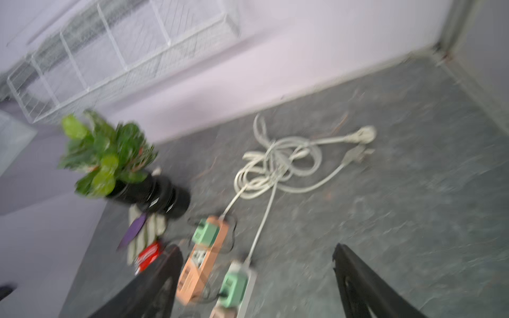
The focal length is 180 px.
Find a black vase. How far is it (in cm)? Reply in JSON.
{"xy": [158, 197], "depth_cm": 44.3}
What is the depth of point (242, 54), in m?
0.47
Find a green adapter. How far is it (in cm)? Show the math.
Position in the image: (207, 230)
Endpoints: (196, 229), (215, 238)
Size in the image = √((215 − 196)² + (238 − 229)²) = 21 px
Physical size ≈ 4.6 cm
Distance = focal length × physical size ÷ size in the image = 180 × 4.6 ÷ 21 = 39.4 cm
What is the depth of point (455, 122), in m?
0.36
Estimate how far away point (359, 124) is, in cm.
44.1
